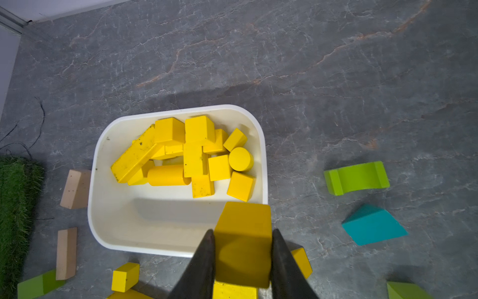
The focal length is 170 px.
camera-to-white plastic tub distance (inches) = 7.8
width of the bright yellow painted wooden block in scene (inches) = 1.1
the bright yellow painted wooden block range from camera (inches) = 3.9
